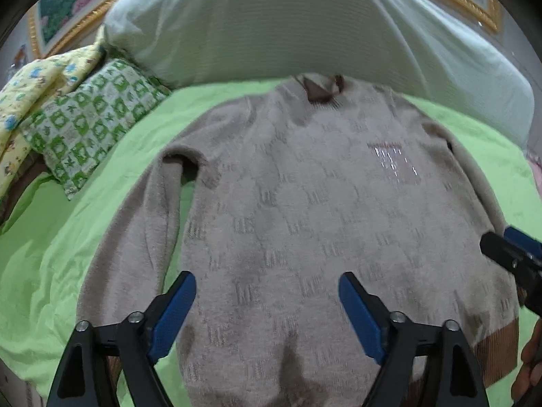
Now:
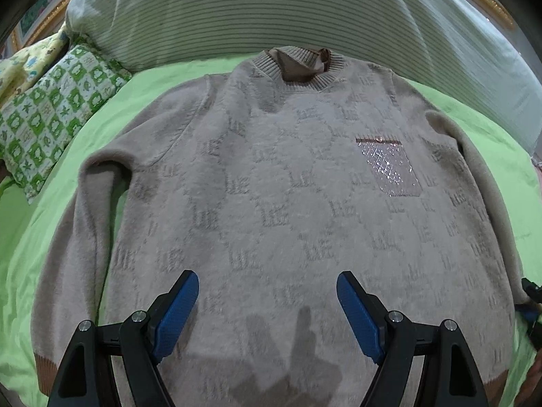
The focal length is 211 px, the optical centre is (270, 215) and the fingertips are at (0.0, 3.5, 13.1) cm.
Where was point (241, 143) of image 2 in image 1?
[285, 148]
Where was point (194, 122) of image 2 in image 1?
[243, 132]
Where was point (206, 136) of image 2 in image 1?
[259, 141]
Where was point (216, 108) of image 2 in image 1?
[261, 121]
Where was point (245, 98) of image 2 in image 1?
[282, 114]
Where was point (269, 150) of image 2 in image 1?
[307, 153]
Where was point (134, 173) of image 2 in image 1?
[201, 166]
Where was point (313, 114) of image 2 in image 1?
[334, 127]
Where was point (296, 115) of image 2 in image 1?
[321, 128]
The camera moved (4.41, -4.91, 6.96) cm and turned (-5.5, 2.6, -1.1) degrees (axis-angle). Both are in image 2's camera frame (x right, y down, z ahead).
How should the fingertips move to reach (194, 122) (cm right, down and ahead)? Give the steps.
Same point in image 1: (243, 132)
Lens distortion: too large to triangulate
Depth ≈ 25.2 cm
Right of the camera ≈ -10.2 cm
Down from the camera ≈ -12.6 cm
Offset = (right, down, depth) - fingertips = (-10.2, -12.6, 25.2) - (0.0, 3.5, 13.1) = (-10.2, -16.1, 12.1) cm
Between the fingers? no
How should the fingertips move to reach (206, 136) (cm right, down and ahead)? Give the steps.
Same point in image 1: (259, 141)
Lens distortion: too large to triangulate
Depth ≈ 20.9 cm
Right of the camera ≈ -6.9 cm
Down from the camera ≈ -8.5 cm
Offset = (right, down, depth) - fingertips = (-6.9, -8.5, 20.9) - (0.0, 3.5, 13.1) = (-6.9, -12.0, 7.8) cm
Between the fingers? no
